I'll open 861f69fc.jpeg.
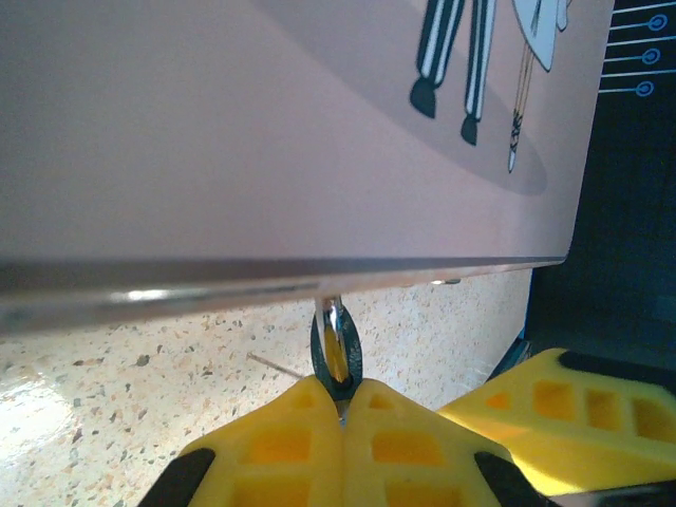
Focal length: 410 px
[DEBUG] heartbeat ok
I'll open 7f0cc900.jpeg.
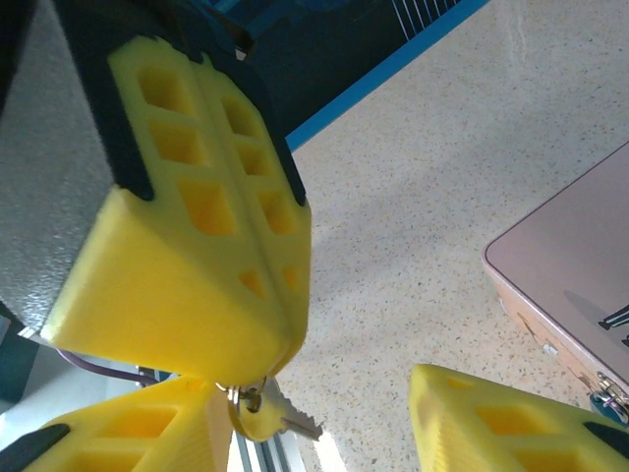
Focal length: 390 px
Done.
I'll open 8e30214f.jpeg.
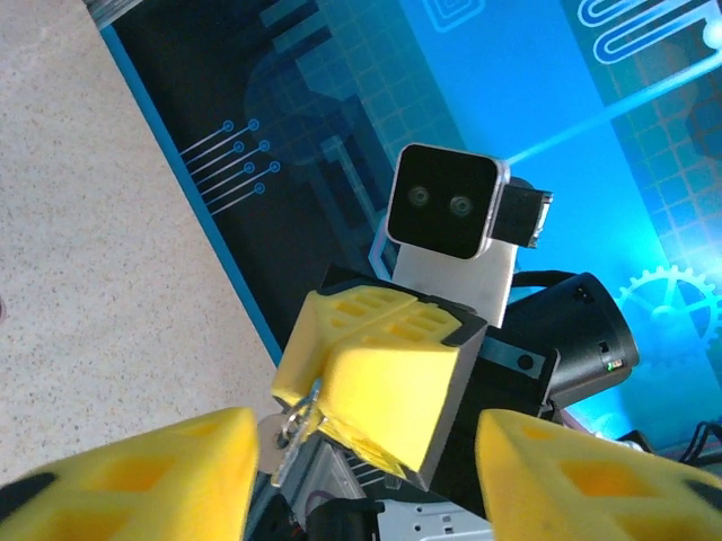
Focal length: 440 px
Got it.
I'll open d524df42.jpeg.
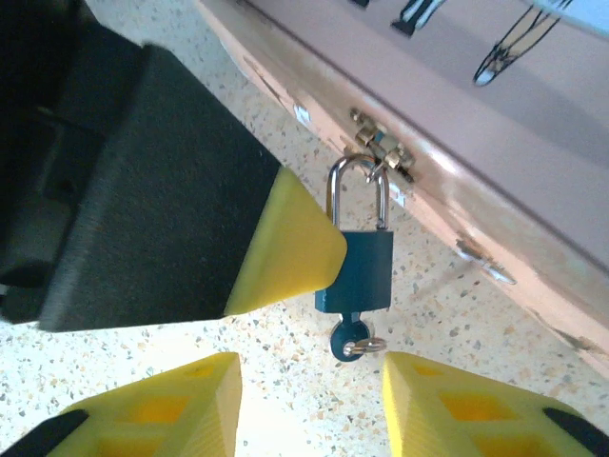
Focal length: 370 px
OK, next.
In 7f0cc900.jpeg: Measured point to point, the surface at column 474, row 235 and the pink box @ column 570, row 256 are 15 cm apart.
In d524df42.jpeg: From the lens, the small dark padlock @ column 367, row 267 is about 11 cm away.
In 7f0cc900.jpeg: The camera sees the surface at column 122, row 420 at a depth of 7 cm.
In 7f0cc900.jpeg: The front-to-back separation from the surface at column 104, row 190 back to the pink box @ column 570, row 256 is 21 cm.
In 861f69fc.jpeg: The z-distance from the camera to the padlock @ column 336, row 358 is 9 cm.
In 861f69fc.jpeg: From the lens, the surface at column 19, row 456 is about 9 cm away.
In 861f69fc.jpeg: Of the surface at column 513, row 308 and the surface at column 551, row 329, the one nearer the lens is the surface at column 513, row 308.
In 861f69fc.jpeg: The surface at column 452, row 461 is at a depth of 6 cm.
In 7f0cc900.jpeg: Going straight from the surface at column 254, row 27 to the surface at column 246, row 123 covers 64 cm.
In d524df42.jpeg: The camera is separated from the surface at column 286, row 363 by 17 cm.
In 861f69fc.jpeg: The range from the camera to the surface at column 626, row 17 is 50 cm.
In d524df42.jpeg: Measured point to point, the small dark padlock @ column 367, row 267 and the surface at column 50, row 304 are 8 cm apart.
